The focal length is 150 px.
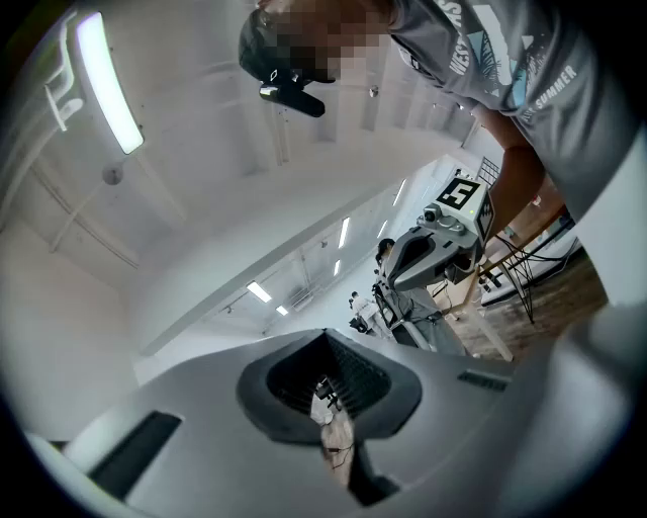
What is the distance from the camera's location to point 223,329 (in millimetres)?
3436

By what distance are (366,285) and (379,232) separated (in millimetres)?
2490

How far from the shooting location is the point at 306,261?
4771 mm

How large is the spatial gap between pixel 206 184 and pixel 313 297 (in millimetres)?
5663

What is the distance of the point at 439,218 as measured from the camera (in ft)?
0.680

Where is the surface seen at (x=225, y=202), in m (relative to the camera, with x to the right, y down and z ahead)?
(-1.305, -0.708, 1.767)

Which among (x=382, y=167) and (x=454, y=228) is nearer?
(x=454, y=228)

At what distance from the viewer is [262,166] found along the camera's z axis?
6.856ft

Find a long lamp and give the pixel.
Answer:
(102,82)

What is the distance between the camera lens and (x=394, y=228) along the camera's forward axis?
7.102 m

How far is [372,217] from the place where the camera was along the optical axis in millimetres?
5363

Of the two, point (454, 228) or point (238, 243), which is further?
point (238, 243)

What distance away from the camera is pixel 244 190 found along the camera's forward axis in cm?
188.5

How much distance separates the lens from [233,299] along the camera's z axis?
3204 millimetres

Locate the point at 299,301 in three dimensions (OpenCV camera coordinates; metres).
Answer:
(-1.024, 1.923, 6.183)

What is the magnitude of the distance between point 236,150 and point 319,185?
4.221 feet

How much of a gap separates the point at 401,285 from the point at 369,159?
2.973 metres

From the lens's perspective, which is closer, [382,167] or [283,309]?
[382,167]
